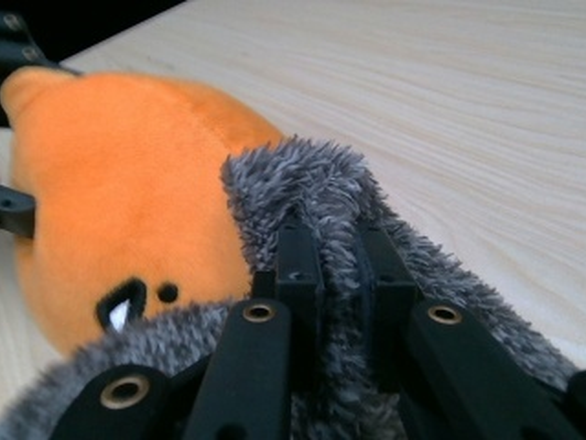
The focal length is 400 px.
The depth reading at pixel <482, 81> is 29.5 centimeters.
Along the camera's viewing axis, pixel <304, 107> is 31.6 centimeters out.
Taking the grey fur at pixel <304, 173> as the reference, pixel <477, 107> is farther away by 14.2 centimeters.
